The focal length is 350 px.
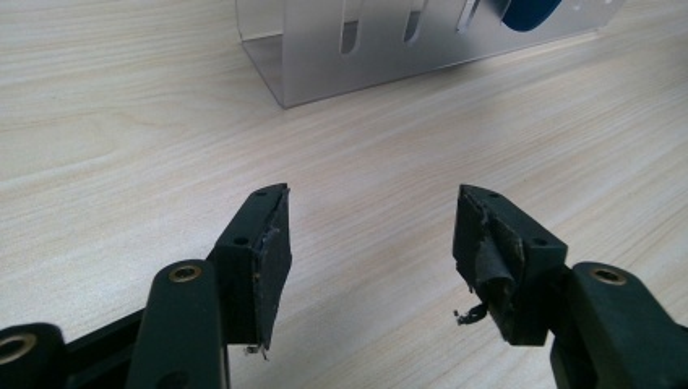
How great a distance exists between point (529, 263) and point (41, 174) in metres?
0.183

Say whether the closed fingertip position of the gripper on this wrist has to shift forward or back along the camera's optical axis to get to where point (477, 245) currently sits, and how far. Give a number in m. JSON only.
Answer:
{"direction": "back", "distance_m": 0.022}

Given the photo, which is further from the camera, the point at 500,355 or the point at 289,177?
the point at 289,177

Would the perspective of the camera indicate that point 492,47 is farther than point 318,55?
Yes

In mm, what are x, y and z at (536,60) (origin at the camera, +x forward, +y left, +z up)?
(260, -143, 100)

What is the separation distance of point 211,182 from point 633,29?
0.386 meters

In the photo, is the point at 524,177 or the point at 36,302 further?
the point at 524,177

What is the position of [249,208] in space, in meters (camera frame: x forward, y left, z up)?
(0.089, 0.024, -0.003)

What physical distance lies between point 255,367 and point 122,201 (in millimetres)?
88

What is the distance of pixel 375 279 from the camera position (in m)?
0.146

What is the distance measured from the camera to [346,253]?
5.90 inches

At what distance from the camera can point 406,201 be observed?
0.558 ft

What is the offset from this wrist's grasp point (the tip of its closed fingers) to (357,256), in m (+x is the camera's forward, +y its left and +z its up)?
(0.036, 0.004, -0.019)

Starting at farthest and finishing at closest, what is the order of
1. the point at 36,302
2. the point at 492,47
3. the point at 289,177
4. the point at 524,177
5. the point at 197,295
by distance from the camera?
1. the point at 492,47
2. the point at 524,177
3. the point at 289,177
4. the point at 36,302
5. the point at 197,295

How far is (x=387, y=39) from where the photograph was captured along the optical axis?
0.186 metres

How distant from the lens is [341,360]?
12.6 centimetres

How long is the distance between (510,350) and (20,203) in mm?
202

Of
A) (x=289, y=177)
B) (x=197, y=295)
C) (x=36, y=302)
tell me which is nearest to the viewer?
(x=197, y=295)

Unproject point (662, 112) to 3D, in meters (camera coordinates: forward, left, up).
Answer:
(0.249, -0.227, 0.059)

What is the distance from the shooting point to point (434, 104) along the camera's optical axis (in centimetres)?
21.3

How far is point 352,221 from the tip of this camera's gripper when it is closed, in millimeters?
46

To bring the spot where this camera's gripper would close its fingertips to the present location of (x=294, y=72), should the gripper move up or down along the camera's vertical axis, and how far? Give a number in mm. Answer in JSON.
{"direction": "up", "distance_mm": 68}

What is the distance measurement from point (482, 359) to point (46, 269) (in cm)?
16.5

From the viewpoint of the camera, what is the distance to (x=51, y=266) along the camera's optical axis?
0.128 meters

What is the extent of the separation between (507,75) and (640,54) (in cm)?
14.6

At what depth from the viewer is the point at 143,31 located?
20.8cm

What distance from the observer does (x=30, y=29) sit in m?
0.193
